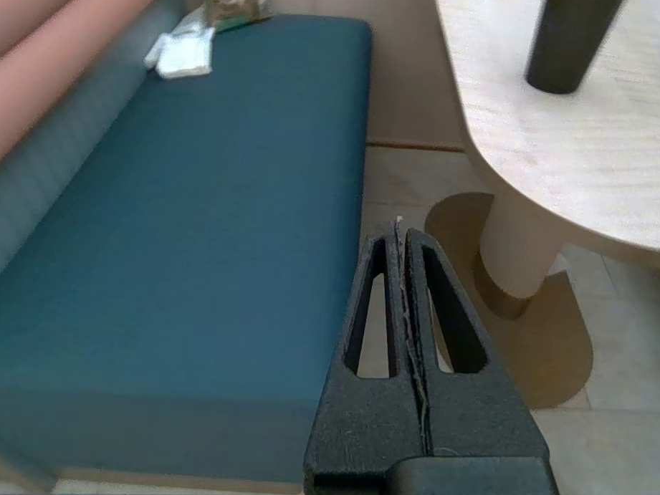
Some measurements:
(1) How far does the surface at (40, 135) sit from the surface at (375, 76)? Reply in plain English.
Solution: The distance separating the surface at (375, 76) and the surface at (40, 135) is roughly 105.5 centimetres.
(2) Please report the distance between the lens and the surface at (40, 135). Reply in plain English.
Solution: From the viewpoint of this photo, the surface at (40, 135) is 72.0 centimetres away.
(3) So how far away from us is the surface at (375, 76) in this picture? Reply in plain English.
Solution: The surface at (375, 76) is at a depth of 151.4 centimetres.
